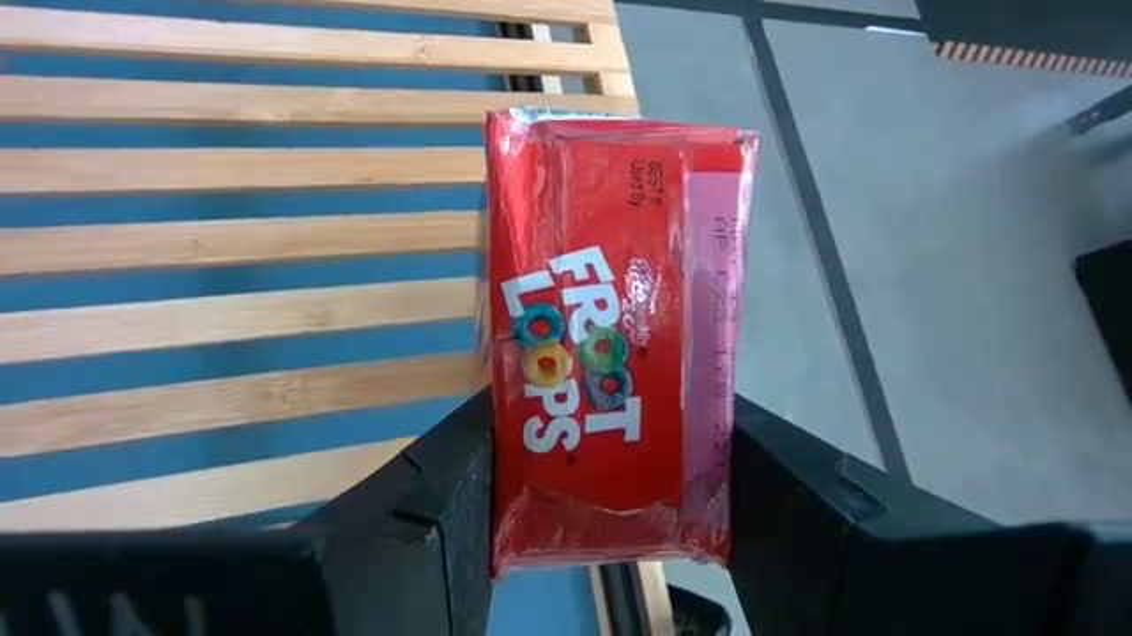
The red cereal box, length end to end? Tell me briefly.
Around 64 mm long.
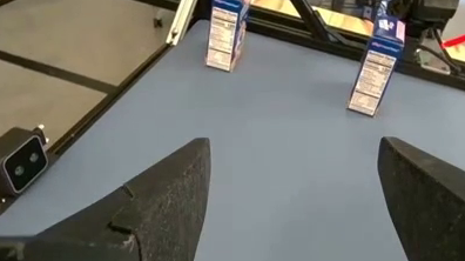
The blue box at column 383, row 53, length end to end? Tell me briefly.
Around 137 mm long.
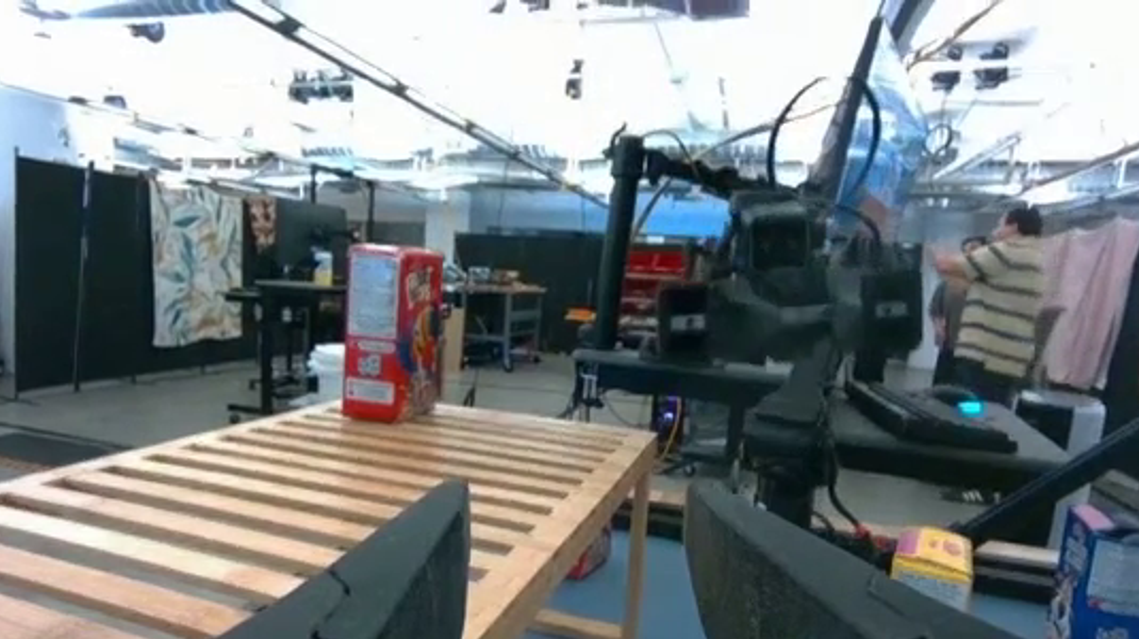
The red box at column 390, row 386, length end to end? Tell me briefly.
Around 116 mm long.
